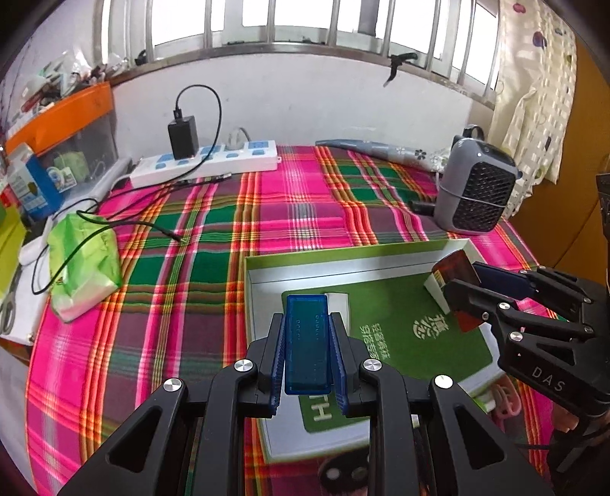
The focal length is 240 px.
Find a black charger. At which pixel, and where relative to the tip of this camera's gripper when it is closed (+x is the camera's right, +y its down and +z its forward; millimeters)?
(183,138), offset (-185, -221, 163)

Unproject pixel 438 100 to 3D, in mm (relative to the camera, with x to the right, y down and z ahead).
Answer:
(381, -448, 471)

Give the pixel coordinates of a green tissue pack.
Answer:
[82, 263]

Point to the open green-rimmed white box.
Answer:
[343,263]

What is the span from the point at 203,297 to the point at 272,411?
146 mm

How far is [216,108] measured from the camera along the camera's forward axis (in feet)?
1.400

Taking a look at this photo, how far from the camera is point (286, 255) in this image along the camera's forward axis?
185mm

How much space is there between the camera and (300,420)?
5.15 inches

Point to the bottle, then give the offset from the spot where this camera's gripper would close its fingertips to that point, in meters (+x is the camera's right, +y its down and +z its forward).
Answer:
(455,267), offset (0.106, -0.029, 0.009)

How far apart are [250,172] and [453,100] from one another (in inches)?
24.93

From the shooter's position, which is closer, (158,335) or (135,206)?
(158,335)

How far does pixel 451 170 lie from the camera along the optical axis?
22.5 centimetres

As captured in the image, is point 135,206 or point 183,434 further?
point 135,206

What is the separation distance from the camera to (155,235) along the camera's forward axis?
0.779 ft

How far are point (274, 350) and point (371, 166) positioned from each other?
0.382 metres

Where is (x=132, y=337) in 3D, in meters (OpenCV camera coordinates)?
(-0.151, 0.068, 0.157)

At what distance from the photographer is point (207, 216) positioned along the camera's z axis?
26.1 centimetres

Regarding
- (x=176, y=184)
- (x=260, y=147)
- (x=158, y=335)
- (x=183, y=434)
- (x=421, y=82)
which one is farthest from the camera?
(x=421, y=82)

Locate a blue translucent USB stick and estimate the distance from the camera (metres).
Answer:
(307, 343), 0.107 metres

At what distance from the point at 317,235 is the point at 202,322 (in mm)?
146

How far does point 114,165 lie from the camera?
0.392 meters

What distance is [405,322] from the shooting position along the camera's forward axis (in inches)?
7.33
